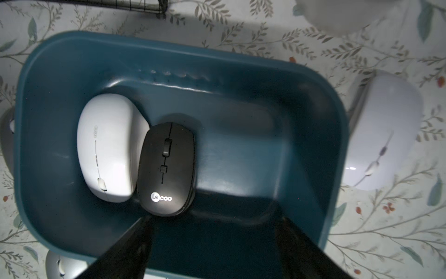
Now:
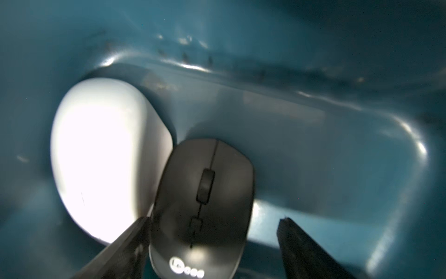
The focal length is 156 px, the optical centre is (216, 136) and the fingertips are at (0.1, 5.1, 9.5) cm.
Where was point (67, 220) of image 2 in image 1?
[84, 187]
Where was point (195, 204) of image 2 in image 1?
[162, 158]
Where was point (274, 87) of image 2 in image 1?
[205, 92]
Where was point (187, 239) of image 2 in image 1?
[159, 179]
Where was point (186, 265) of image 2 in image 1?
[160, 195]
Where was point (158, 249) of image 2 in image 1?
[143, 191]
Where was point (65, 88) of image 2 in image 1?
[85, 101]
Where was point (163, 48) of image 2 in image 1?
[142, 75]
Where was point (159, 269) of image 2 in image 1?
[145, 205]
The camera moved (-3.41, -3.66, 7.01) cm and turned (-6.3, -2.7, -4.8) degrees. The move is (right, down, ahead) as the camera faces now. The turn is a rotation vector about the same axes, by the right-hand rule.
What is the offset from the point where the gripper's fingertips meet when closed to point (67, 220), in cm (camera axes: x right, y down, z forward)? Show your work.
Same point in image 1: (84, 187)
Lens distortion: small
With the camera's turn undone = (84, 187) rotated by (6.3, 2.7, 4.8) degrees = (96, 157)
Parallax in y = 157 - 220 = -63 px
Pixels from centre = 157 - 136 = 21 px
Depth = (focal length * move down - pixels from centre * move ahead) / parallax = (156 * (-3.66) - 21 * 7.01) / (-63) = (-570.96 - 147.21) / (-63) = -718.17 / (-63) = 11.4 cm
Right of the camera ~ -10.9 cm
Down from the camera ~ 5.7 cm
From the fingertips = (right, down, depth) - fingertips = (-10.9, 5.7, 11.4) - (0.1, 5.1, 9.5) = (-11.0, 0.6, 1.9) cm
Between the fingers? no
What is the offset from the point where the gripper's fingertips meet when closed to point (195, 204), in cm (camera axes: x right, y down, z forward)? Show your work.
Same point in image 1: (162, 158)
Lens distortion: small
With the camera's turn undone = (162, 158) rotated by (6.3, 2.7, 4.8) degrees = (170, 136)
Parallax in y = 136 - 204 = -68 px
Pixels from centre = 136 - 136 = 0 px
Depth = (focal length * move down - pixels from centre * move ahead) / parallax = (156 * (-3.66) - 0 * 7.01) / (-68) = (-570.96 - 0) / (-68) = -570.96 / (-68) = 8.4 cm
Right of the camera ~ -1.1 cm
Down from the camera ~ 3.4 cm
From the fingertips = (right, down, depth) - fingertips = (-1.1, 3.4, 8.4) - (0.1, 5.1, 9.5) = (-1.2, -1.7, -1.1) cm
Between the fingers? no
